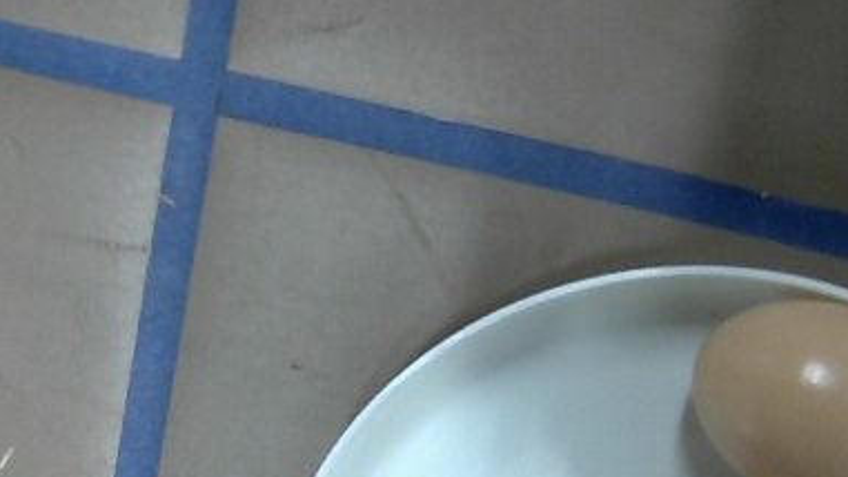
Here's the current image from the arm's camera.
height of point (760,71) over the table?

0 mm

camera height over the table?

224 mm

